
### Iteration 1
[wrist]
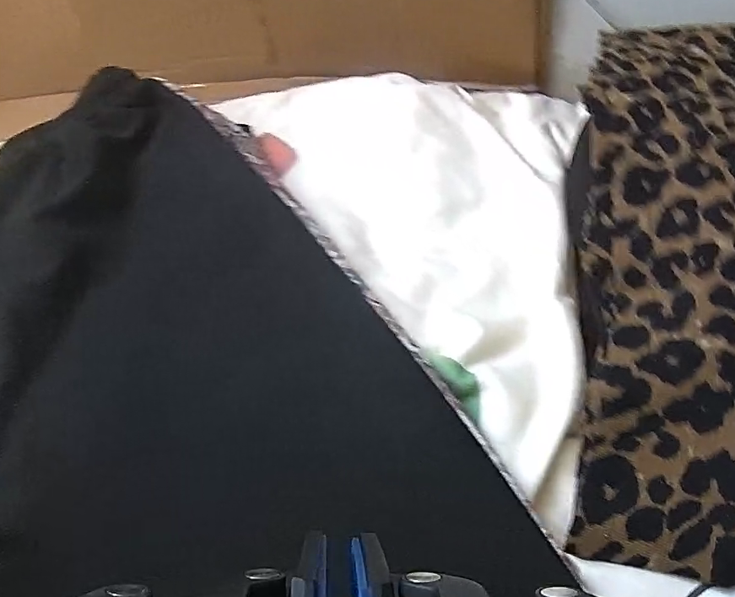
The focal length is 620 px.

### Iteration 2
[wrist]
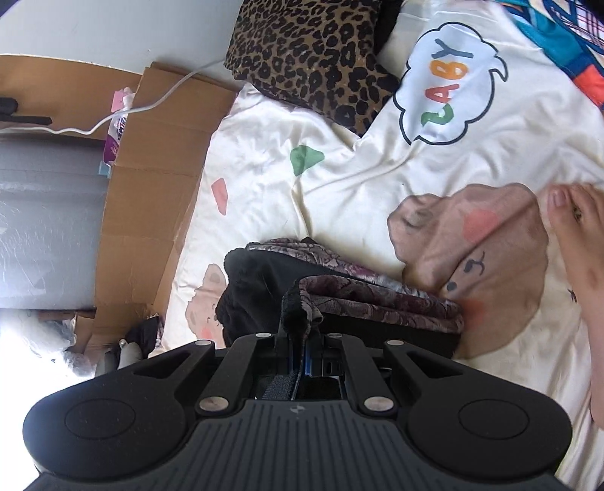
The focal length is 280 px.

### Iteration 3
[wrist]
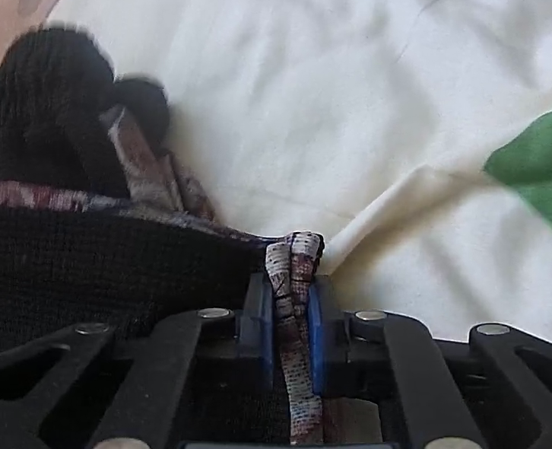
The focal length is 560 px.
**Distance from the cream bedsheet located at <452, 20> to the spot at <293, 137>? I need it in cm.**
about 7.9cm

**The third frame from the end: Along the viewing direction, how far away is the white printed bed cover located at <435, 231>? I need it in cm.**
about 37.4cm

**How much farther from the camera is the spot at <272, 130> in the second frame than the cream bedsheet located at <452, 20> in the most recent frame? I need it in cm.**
22.5cm

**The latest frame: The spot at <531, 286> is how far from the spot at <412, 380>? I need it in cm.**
about 10.4cm

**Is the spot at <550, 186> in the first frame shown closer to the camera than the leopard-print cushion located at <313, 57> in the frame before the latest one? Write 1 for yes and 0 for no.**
0

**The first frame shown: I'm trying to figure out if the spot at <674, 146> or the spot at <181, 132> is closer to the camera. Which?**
the spot at <674, 146>

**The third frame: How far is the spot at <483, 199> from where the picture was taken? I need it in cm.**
about 17.5cm

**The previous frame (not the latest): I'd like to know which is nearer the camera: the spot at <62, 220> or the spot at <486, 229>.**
the spot at <486, 229>

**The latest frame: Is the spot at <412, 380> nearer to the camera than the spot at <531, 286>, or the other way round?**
the spot at <412, 380>

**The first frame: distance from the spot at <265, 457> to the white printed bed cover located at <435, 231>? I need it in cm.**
about 16.9cm

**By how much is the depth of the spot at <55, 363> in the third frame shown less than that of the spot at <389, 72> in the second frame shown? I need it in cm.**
18.3cm

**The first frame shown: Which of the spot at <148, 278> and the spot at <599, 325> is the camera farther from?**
the spot at <148, 278>

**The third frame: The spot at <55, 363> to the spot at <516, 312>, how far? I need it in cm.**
about 12.9cm

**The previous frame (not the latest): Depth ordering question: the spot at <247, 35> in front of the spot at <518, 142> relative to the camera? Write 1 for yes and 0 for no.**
0

